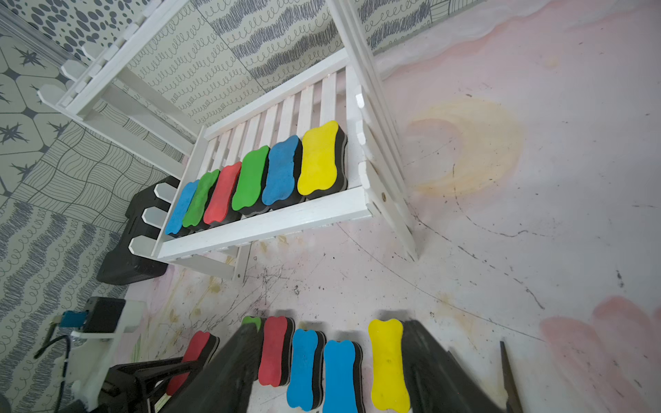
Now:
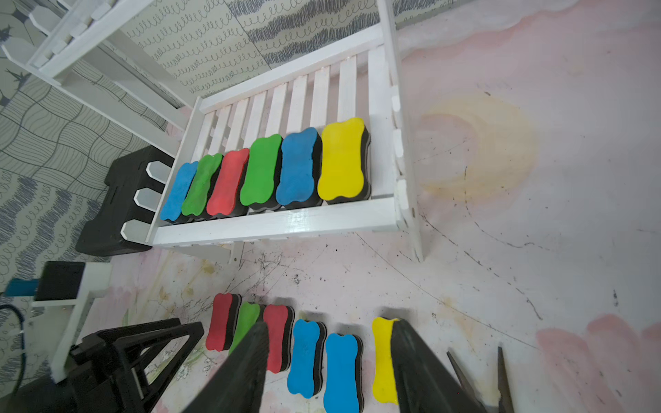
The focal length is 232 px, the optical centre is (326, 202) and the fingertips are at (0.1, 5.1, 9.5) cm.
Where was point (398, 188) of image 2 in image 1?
[360, 171]
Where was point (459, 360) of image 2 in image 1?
[461, 360]
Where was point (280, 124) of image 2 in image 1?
[271, 140]
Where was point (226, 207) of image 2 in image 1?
[220, 214]
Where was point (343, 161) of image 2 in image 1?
[320, 159]
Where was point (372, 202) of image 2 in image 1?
[345, 192]
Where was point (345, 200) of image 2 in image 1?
[323, 194]
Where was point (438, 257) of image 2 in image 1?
[432, 255]
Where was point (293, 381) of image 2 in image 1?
[292, 394]
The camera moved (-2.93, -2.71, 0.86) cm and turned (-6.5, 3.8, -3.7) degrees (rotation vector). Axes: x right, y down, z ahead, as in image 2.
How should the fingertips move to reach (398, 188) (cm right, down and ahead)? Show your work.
Same point in image 1: (360, 171)
Lens distortion: small
Without the rotation = (360, 171) rotated by (6.5, -3.8, 3.7) degrees = (348, 146)
Shift in x = 348 - 398 = -50 px
Pixels from centre = 348 - 326 = 22 px
Depth = (focal length * move right - pixels from centre * move ahead) / shift = (232 * (-2.93) - 22 * 0.86) / (-50) = (-679.76 - 18.92) / (-50) = -698.68 / (-50) = 14.0 cm
Right of the camera ≈ 4.3 cm
Down from the camera ≈ -0.7 cm
Offset = (right, down, depth) - fingertips = (4.3, -0.7, 14.0) - (0.1, 5.1, 9.5) = (4.2, -5.8, 4.5) cm
Would closing now pinch that exact spot? no
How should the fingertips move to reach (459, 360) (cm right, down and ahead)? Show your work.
Same point in image 1: (461, 360)
Lens distortion: small
Without the rotation = (461, 360) rotated by (6.5, -3.8, 3.7) degrees = (425, 327)
Shift in x = 425 - 459 = -34 px
Pixels from centre = 425 - 326 = 99 px
Depth = (focal length * move right - pixels from centre * move ahead) / shift = (232 * (-2.93) - 99 * 0.86) / (-34) = (-679.76 - 85.14) / (-34) = -764.9 / (-34) = 22.5 cm
Right of the camera ≈ 12.9 cm
Down from the camera ≈ 14.4 cm
Offset = (right, down, depth) - fingertips = (12.9, 14.4, 22.5) - (0.1, 5.1, 9.5) = (12.8, 9.3, 13.0) cm
Would closing now pinch that exact spot? no
